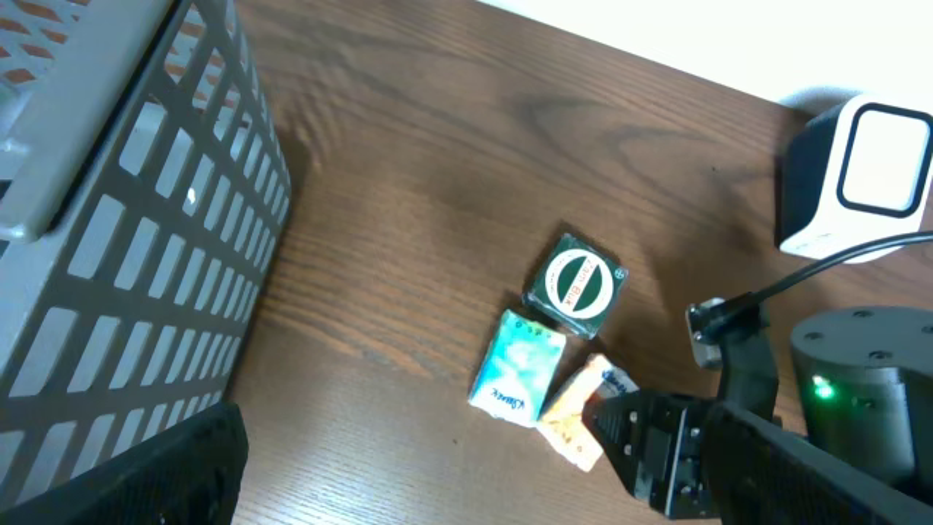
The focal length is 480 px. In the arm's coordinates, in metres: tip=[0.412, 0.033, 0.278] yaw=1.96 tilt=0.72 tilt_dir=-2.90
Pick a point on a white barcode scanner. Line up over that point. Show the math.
White barcode scanner: pixel (856, 159)
Going straight down, the gripper lands at: (421, 398)
Error right in the image ≈ 0.333 m
Error up in the image ≈ 0.183 m
Image right, in the arm's axes = (cos(yaw), sin(yaw)) = (cos(1.96), sin(1.96)) = (-0.379, 0.925)
Image up, in the arm's axes = (-sin(yaw), cos(yaw)) = (-0.925, -0.379)
Move = error right × image right + error up × image up = 0.333 × (-0.379, 0.925) + 0.183 × (-0.925, -0.379) = (-0.295, 0.239) m
Goal = tip + move = (0.412, 0.033) + (-0.295, 0.239) = (0.117, 0.272) m
Distance to move = √((-0.295)² + 0.239²) = 0.380 m
Lined up before the move (within 0.02 m)? 0.380 ≥ 0.02, so no
